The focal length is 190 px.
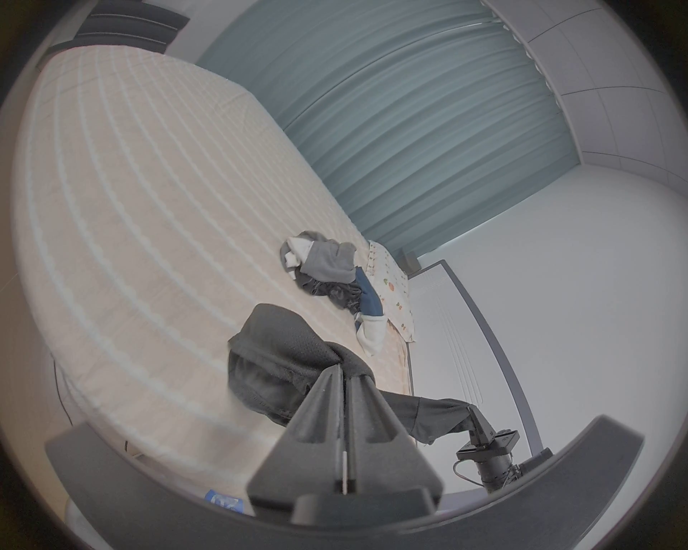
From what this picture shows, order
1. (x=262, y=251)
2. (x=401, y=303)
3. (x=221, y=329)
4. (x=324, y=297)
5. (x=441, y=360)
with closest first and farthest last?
(x=221, y=329)
(x=262, y=251)
(x=324, y=297)
(x=441, y=360)
(x=401, y=303)

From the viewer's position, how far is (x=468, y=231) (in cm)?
151.5

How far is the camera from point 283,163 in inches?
32.39

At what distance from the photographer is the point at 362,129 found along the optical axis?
128.7 centimetres

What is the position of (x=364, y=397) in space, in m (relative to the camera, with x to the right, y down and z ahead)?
(0.009, 0.050, 0.067)

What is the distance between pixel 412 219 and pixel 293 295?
1478 mm

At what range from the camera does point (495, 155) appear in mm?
1158

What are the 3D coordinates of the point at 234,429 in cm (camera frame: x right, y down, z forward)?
(-16.4, 23.2, 20.3)

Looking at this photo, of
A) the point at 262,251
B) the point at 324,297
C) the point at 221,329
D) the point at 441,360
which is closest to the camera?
the point at 221,329

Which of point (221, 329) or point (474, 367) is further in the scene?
point (474, 367)

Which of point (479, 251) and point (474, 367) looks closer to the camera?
point (474, 367)

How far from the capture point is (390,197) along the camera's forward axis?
1533 millimetres

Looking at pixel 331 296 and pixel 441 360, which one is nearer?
pixel 331 296

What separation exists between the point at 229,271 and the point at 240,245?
8.3cm

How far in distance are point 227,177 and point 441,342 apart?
43.61 inches

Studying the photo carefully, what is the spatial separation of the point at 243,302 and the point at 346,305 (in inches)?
14.27

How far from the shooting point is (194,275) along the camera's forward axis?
0.899 ft

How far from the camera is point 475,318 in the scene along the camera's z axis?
80.9 cm

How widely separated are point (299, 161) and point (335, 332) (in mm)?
1062

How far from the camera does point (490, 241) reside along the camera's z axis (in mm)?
1200

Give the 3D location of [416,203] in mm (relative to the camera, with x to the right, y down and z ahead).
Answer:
(650, -632, 1524)

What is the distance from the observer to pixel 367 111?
1.205 metres

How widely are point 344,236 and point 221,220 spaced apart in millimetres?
745
